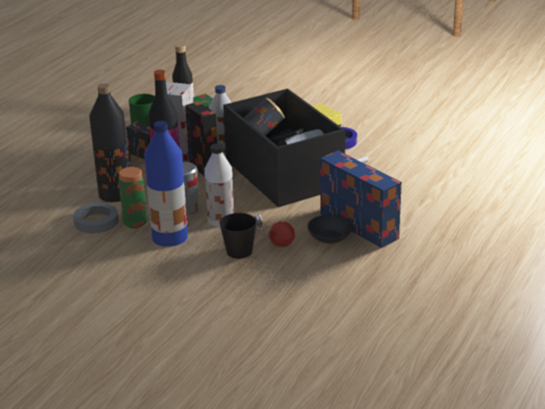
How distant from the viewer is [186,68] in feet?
10.531

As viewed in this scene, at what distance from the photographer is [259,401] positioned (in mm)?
2196

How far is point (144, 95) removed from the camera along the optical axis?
10.637 ft

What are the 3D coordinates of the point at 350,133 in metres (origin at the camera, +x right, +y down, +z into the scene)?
(0.222, -0.203, 3.158)

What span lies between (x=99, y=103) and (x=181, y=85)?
308 millimetres

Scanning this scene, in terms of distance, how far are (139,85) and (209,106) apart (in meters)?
0.490

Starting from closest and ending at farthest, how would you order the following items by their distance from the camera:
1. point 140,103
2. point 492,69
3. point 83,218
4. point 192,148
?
point 83,218, point 192,148, point 140,103, point 492,69

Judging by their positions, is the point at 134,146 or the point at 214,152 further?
the point at 134,146

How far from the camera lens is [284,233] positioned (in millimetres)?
2644

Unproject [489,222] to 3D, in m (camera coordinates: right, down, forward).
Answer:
(0.538, 0.045, 2.755)

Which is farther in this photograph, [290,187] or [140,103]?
[140,103]

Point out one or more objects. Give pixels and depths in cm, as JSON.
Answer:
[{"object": "bottle", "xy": [165, 188], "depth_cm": 261.1}]

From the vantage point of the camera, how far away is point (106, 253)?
105.26 inches

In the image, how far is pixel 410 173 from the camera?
2.981 m

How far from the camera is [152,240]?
8.910ft

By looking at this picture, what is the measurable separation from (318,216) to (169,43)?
1.313 meters

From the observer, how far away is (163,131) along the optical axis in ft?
8.425

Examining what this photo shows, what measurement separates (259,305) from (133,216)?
0.459 metres
